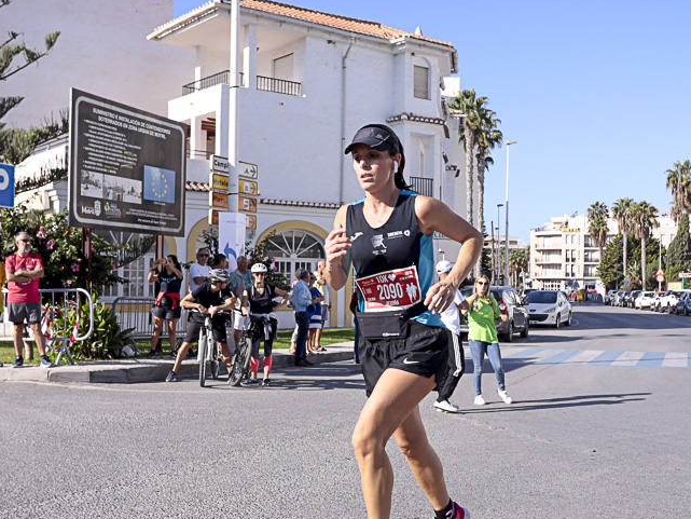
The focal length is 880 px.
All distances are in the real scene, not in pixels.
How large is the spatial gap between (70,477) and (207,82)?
27.6 metres

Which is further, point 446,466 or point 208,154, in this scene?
point 208,154

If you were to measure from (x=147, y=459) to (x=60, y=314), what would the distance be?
25.8 ft

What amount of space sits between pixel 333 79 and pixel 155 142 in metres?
17.0

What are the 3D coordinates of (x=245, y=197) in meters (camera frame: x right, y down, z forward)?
(-2.16, -1.33, 19.00)

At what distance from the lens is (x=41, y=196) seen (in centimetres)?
2230

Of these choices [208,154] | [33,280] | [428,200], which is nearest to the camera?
[428,200]

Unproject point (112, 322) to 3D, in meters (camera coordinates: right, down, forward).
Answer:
(-3.80, 1.02, 14.38)

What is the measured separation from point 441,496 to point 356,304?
3.27ft

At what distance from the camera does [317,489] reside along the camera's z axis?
563 centimetres

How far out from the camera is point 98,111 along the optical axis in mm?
14957

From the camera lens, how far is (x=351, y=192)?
3221 centimetres

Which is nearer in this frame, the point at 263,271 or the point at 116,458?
the point at 116,458

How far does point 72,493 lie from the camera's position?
546 centimetres

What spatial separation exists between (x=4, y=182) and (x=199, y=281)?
344 centimetres

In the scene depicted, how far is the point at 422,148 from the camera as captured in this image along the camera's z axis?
3523 centimetres

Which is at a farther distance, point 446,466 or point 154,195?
point 154,195

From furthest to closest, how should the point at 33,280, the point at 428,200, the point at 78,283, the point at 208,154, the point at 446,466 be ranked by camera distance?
the point at 208,154 → the point at 78,283 → the point at 33,280 → the point at 446,466 → the point at 428,200

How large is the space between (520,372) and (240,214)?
635 cm

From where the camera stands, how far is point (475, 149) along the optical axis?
55453 mm

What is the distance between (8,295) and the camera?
12.5m

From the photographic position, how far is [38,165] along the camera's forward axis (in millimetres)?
22525

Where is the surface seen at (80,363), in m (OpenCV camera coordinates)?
(-4.04, 1.58, 13.43)
